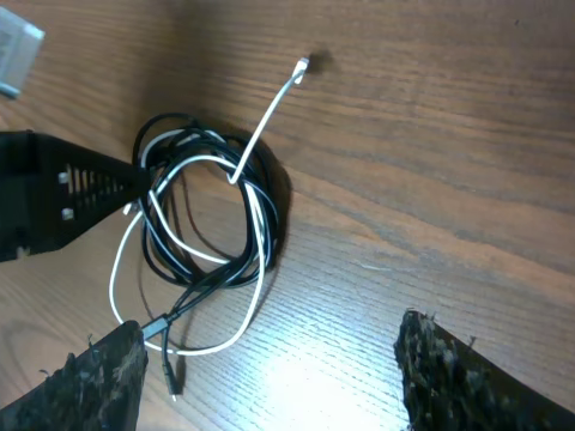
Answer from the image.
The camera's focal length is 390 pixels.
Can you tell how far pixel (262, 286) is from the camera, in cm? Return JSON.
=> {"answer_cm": 27.7}
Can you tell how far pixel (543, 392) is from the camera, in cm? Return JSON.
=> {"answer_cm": 20.9}
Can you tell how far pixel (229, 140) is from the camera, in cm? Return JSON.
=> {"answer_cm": 29.0}
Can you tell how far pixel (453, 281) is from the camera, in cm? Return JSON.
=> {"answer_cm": 22.8}
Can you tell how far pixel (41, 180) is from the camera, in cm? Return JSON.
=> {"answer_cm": 19.9}
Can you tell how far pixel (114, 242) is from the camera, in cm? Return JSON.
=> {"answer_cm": 34.0}
